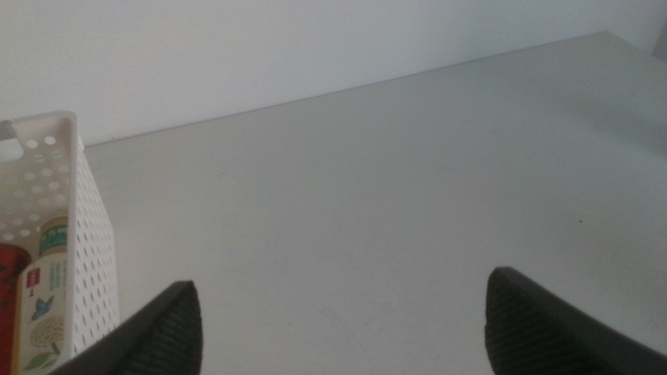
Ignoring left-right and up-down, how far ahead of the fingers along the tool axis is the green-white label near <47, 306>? 21.0 cm
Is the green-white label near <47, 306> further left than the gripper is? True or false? true
